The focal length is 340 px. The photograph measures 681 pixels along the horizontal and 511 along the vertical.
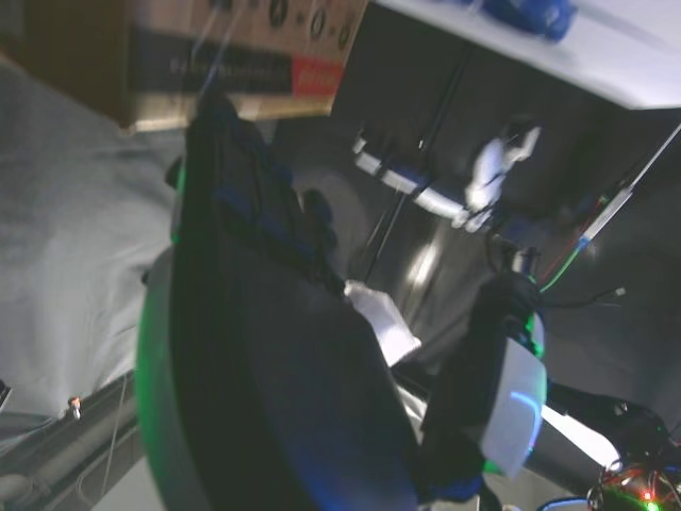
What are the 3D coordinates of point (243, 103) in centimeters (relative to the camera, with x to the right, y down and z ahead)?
(-6.8, -11.6, 22.9)

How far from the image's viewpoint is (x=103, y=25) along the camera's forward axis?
0.144 m

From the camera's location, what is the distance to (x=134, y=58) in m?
0.151

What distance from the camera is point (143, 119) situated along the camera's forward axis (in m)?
0.172

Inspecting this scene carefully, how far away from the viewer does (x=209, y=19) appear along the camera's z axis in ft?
0.563

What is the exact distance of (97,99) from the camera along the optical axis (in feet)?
0.534

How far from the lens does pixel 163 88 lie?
6.74 inches

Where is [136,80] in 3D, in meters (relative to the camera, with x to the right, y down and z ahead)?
(-0.100, -0.094, 0.158)

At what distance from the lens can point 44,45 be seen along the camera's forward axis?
15.9 cm

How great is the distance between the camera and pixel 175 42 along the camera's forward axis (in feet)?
0.532

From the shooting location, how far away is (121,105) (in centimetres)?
16.1

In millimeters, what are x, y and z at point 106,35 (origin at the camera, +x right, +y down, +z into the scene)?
(-108, -109, 146)
